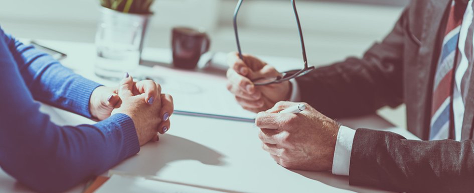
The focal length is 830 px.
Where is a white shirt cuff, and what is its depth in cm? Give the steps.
Location: (343, 151)
Edges: (339, 174), (346, 127)
Apparent size = sqrt((346 - 339)^2 + (174 - 127)^2) = 48 px
Real size: about 8.4 cm
Depth = focal length * real size / apparent size = 830 * 8.4 / 48 = 145.2 cm
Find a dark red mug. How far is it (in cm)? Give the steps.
Location: (188, 46)
Edges: (181, 68), (193, 29)
Apparent size = sqrt((193 - 181)^2 + (68 - 29)^2) = 41 px
Real size: about 9.6 cm
Depth = focal length * real size / apparent size = 830 * 9.6 / 41 = 194.3 cm
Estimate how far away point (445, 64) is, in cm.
186.3
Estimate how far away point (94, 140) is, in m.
1.32
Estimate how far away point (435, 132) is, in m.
1.89
